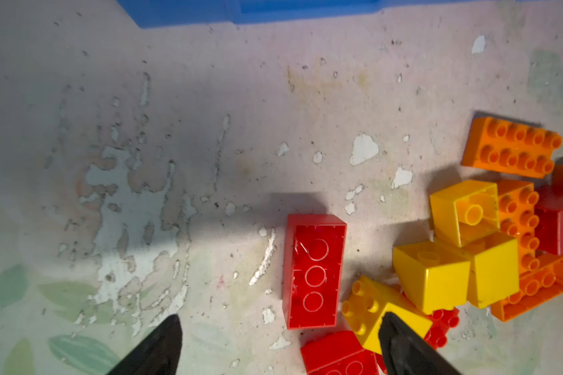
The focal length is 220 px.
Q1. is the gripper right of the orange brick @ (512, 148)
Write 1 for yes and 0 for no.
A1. 0

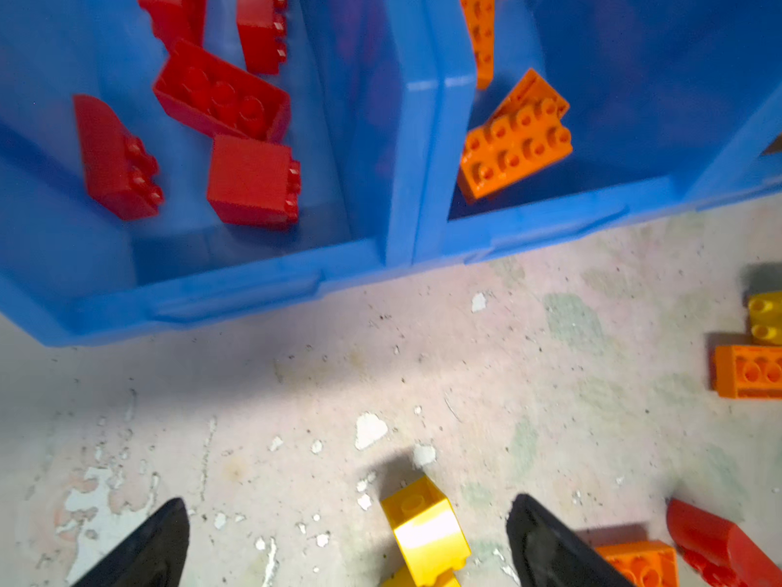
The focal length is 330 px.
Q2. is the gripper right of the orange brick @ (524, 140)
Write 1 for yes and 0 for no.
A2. 0

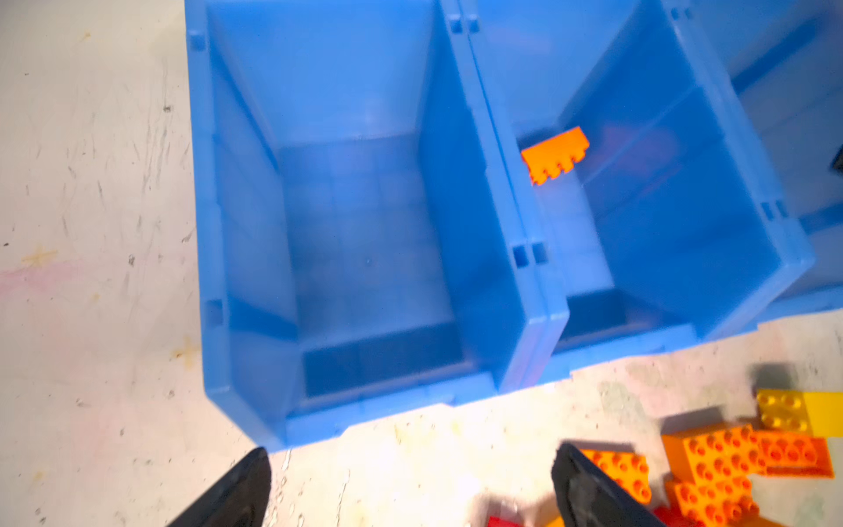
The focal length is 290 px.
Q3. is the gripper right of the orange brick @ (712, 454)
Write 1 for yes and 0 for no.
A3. 0

